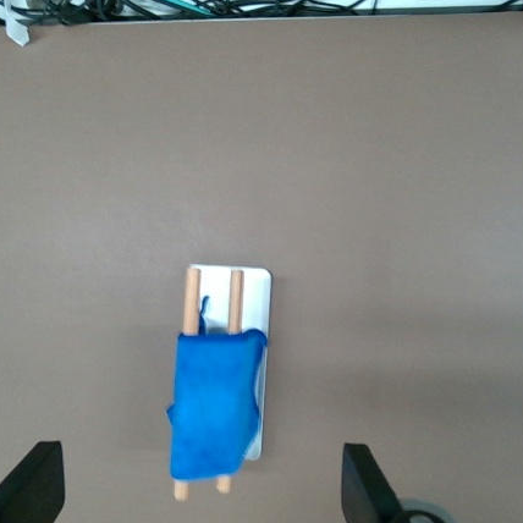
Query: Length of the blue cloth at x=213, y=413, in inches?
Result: 5.9 in
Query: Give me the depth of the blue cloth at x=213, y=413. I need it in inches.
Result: 19.2 in
